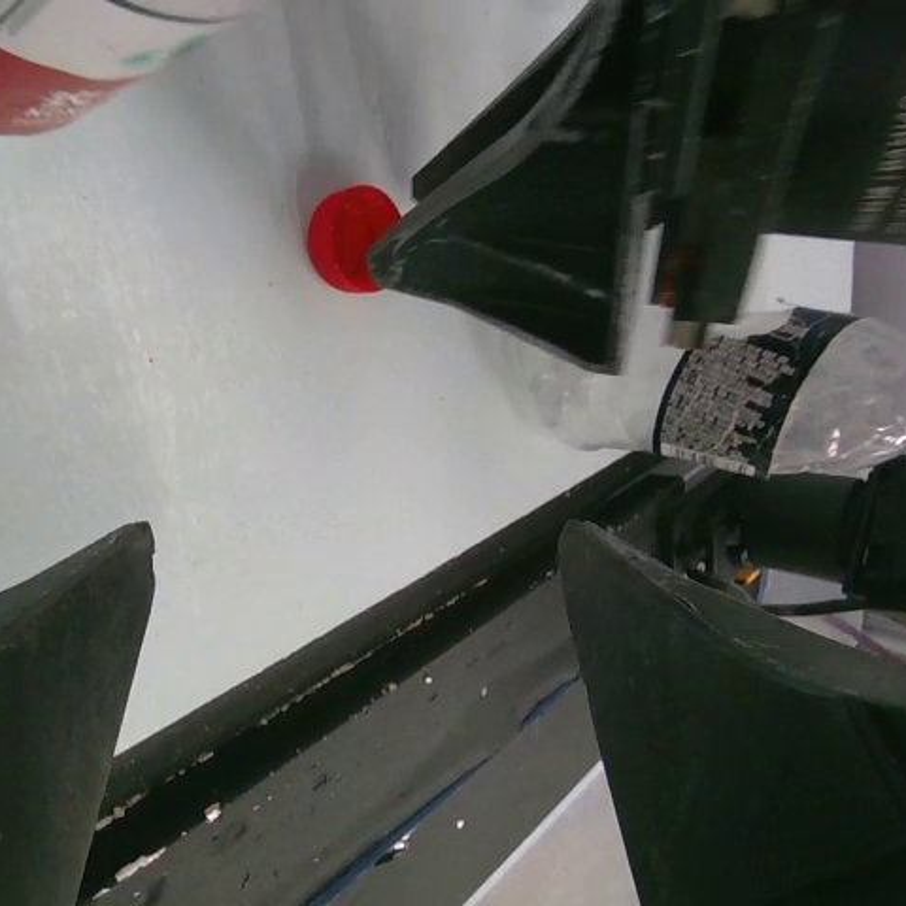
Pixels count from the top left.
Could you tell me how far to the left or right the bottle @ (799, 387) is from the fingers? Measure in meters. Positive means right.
0.14
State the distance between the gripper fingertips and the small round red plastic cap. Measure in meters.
0.12
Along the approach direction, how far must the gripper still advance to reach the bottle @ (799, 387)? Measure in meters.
0.08
